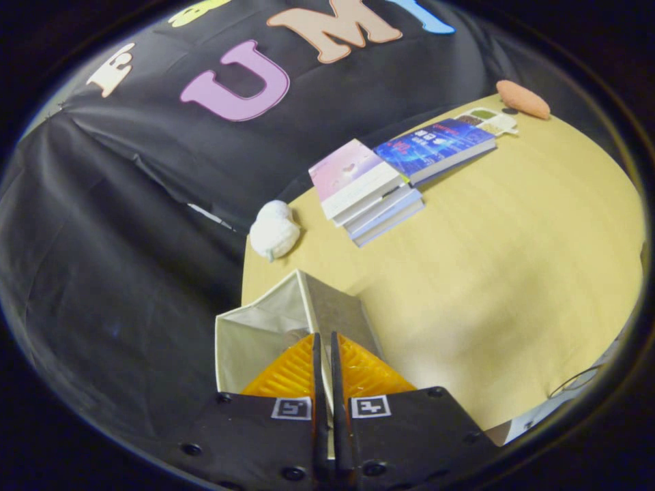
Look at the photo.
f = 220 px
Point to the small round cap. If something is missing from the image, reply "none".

none

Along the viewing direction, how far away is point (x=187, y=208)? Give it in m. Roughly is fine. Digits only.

0.78

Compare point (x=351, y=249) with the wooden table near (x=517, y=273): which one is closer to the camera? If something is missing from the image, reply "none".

wooden table near (x=517, y=273)

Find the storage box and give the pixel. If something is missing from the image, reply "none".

(x=265, y=327)

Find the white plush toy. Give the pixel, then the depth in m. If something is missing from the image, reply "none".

(x=273, y=232), 0.56 m

